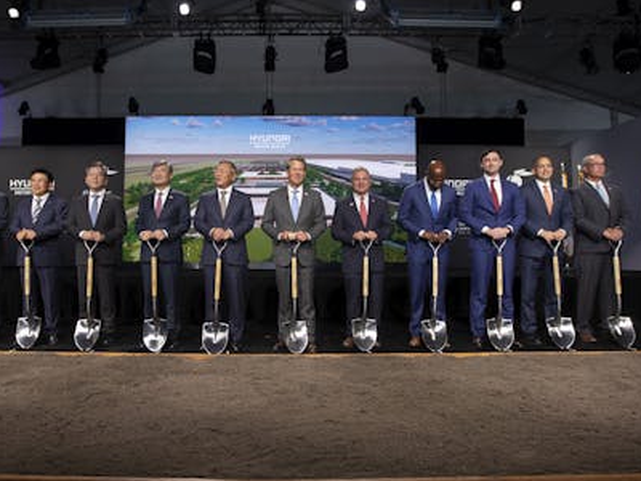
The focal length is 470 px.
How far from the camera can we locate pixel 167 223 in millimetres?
4543

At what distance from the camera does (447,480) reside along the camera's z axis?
176cm

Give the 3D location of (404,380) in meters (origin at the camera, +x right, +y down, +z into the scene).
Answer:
(0.53, 0.90, 3.12)

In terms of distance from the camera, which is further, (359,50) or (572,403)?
(359,50)

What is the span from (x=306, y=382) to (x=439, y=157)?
659 centimetres

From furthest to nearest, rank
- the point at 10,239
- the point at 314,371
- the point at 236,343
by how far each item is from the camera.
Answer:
the point at 10,239 > the point at 236,343 > the point at 314,371

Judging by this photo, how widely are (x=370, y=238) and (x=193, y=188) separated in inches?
196

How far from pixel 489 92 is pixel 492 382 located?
1098cm

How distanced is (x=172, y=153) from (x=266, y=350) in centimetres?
531

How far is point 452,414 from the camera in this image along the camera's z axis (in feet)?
8.29

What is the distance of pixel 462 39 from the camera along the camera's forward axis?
36.5 feet

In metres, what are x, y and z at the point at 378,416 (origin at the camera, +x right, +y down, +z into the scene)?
(0.29, 0.89, 2.46)

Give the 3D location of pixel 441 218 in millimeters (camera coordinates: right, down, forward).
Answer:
(1150, -214, 4736)

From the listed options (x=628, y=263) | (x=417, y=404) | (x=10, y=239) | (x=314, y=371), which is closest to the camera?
(x=417, y=404)

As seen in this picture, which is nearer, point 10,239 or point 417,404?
point 417,404

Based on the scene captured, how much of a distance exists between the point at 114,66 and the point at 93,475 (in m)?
12.1

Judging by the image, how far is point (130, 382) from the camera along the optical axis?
293 cm

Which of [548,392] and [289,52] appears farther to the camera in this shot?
[289,52]

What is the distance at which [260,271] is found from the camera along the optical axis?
723cm

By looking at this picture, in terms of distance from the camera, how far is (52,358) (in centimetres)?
343

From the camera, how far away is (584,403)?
9.14ft

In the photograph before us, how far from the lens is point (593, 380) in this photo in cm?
324

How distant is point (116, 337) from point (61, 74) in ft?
32.0
